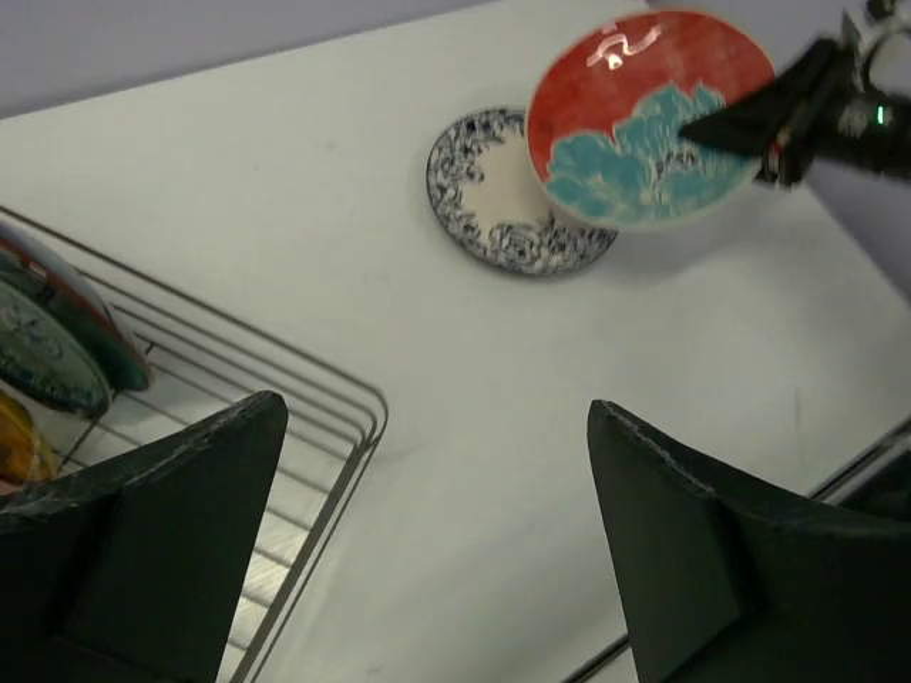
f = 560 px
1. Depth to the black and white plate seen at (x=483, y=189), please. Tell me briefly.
I'd estimate 23.7 inches.
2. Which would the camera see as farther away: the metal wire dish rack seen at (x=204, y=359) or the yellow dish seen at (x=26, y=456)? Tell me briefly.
It would be the metal wire dish rack.
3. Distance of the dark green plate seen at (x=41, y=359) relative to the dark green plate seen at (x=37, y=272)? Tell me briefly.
4.8 inches
